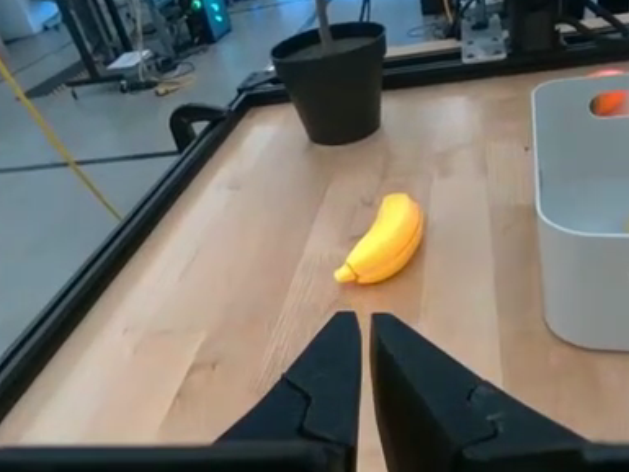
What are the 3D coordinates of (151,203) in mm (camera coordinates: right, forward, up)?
(-156, 507, 31)

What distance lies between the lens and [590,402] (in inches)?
10.07

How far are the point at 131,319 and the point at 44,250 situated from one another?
80.59 inches

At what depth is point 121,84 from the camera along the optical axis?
13.027 feet

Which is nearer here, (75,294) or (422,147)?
(75,294)

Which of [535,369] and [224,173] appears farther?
[224,173]

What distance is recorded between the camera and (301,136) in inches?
23.59

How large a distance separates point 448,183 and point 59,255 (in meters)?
2.041

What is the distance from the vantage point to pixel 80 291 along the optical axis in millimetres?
410

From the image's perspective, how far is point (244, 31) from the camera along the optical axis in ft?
15.254

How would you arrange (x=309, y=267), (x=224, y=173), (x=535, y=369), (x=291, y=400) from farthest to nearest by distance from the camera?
(x=224, y=173)
(x=309, y=267)
(x=535, y=369)
(x=291, y=400)

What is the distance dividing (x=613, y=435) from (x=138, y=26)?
428.8cm

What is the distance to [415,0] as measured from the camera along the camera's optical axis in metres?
3.844

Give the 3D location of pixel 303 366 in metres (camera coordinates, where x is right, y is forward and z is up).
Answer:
(-0.002, 0.079, -0.020)

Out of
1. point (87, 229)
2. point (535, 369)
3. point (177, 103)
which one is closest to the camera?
point (535, 369)

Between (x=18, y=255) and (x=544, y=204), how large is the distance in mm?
2298

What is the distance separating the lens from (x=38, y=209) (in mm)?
2545

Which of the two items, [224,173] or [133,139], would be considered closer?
[224,173]

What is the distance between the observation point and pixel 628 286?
0.246 metres

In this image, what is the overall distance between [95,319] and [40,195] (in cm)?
261.3

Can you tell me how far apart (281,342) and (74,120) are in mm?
3749

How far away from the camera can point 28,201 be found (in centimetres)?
264.6

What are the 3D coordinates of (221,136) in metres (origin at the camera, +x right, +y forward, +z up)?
(-0.112, 0.639, 0.119)
